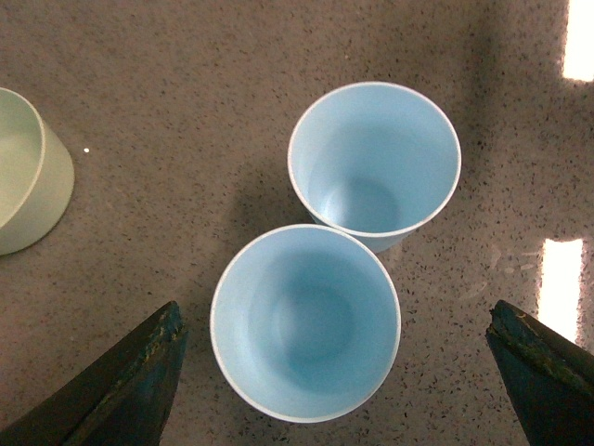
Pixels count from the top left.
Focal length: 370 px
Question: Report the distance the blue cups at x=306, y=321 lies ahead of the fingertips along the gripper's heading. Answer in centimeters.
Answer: roughly 8.9 cm

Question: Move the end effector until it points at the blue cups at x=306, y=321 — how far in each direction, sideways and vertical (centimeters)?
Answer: left by 0.3 cm / down by 9.2 cm

